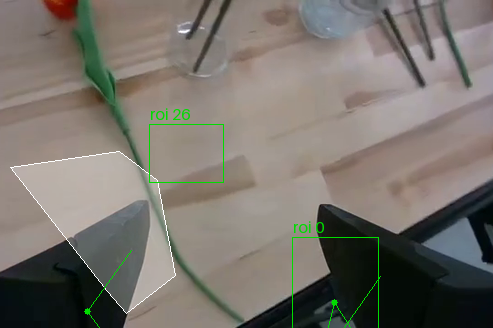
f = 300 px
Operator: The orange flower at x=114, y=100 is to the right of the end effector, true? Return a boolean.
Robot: False
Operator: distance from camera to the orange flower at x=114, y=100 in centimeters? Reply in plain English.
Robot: Somewhere near 23.5 cm.
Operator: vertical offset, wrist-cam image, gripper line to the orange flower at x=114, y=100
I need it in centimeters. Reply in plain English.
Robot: Move 2.4 cm up.
